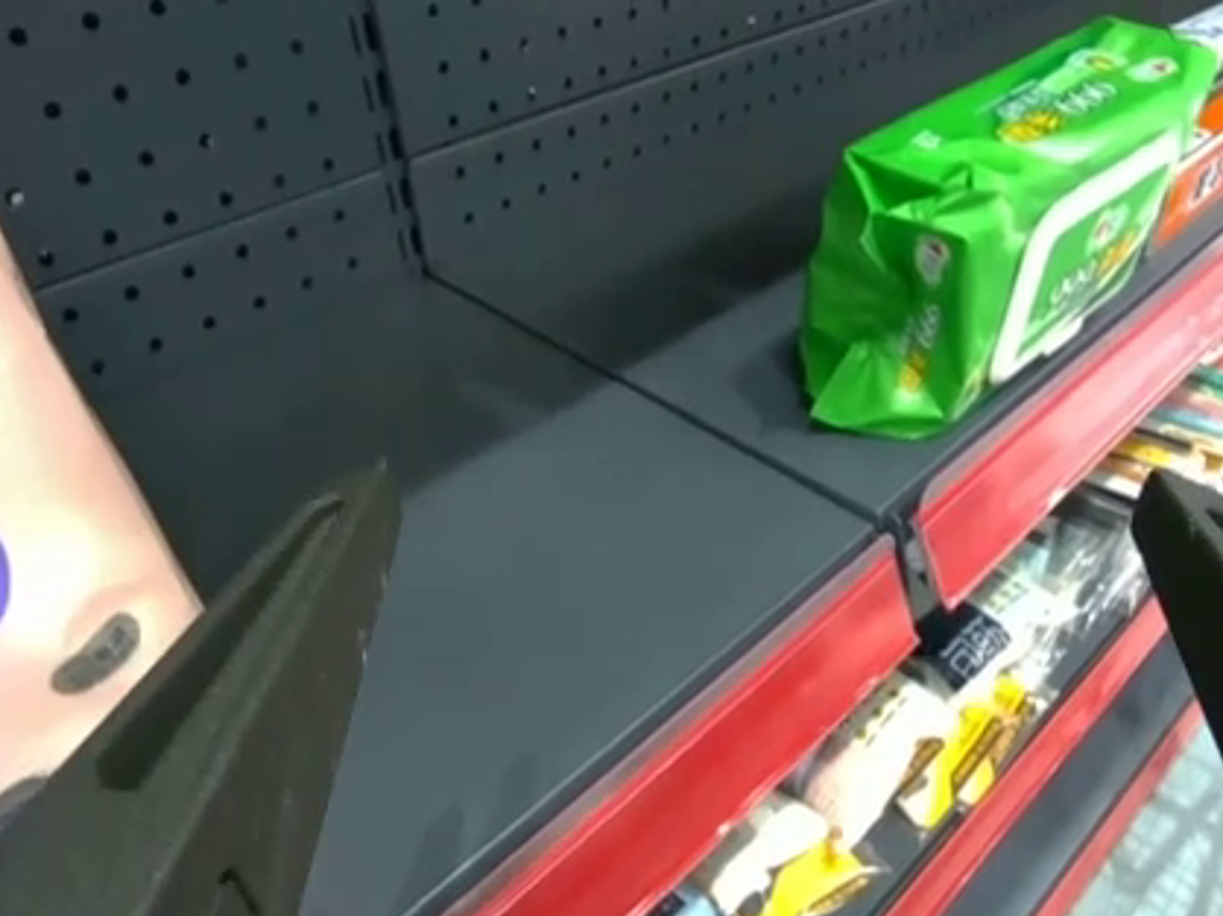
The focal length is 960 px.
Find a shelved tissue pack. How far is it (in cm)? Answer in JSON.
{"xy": [999, 194], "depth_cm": 31.1}
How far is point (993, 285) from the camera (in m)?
0.33
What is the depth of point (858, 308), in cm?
35.7
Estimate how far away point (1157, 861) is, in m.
1.21
